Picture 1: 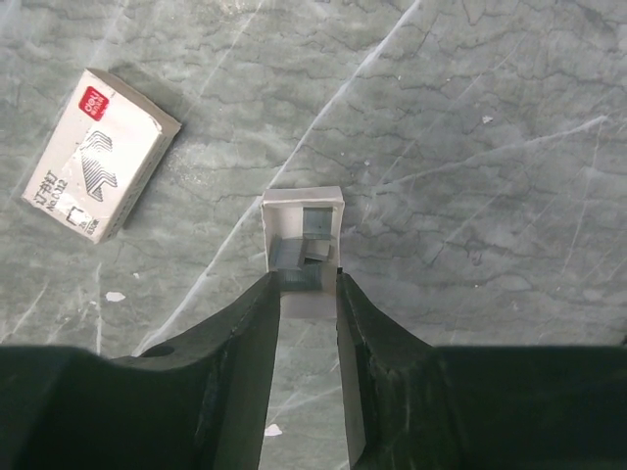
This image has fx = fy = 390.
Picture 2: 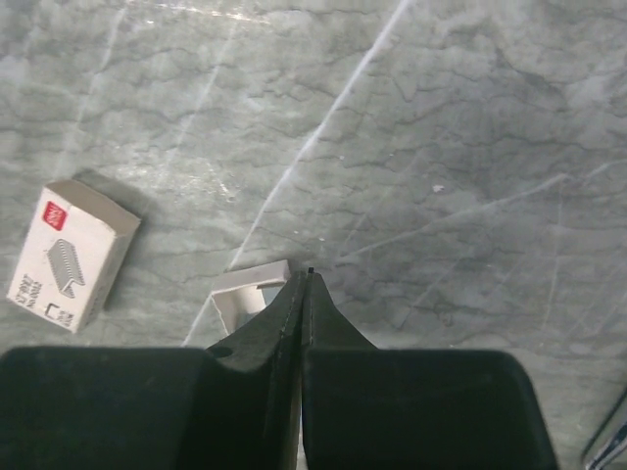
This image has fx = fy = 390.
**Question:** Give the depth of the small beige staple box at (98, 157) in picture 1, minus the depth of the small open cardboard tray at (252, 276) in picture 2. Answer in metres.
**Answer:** -0.025m

